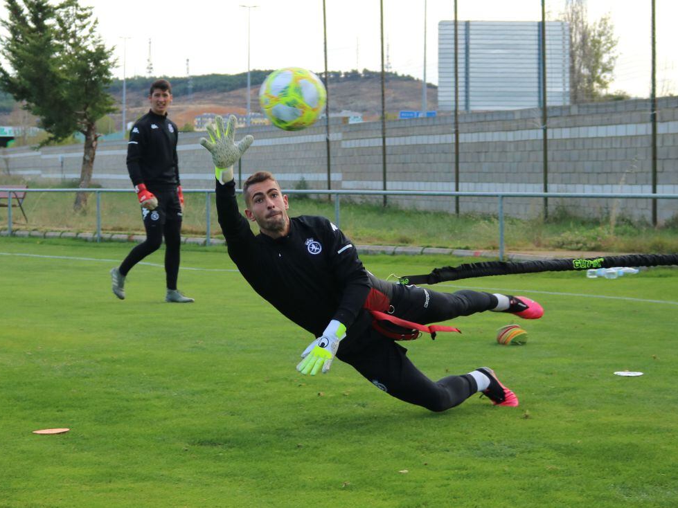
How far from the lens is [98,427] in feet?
19.2

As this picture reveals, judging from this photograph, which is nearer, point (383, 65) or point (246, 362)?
point (246, 362)

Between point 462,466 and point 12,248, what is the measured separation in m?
17.6

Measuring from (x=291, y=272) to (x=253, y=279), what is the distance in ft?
0.80

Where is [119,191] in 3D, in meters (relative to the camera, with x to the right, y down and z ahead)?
(-5.10, -1.46, 22.20)

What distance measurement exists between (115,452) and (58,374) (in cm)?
226

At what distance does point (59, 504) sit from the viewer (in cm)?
446

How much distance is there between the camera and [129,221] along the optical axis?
2267 centimetres

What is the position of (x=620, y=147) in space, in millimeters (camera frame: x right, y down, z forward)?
(7460, -2832, 25189)

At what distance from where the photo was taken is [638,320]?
10.3 meters

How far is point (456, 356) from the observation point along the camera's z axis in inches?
322

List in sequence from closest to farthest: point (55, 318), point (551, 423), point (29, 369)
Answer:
point (551, 423)
point (29, 369)
point (55, 318)

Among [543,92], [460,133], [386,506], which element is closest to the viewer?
[386,506]

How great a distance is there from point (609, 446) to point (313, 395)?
2.20 metres

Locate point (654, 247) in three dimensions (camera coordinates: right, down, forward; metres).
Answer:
(5.31, -0.11, 16.00)

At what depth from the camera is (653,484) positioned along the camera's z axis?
15.3 feet

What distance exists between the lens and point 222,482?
481cm

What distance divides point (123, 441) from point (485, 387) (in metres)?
2.37

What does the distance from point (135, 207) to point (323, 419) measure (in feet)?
58.0

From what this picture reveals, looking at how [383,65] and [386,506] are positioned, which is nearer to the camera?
[386,506]

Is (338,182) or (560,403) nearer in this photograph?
(560,403)

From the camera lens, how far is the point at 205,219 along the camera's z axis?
70.2ft

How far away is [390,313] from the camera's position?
19.9 feet
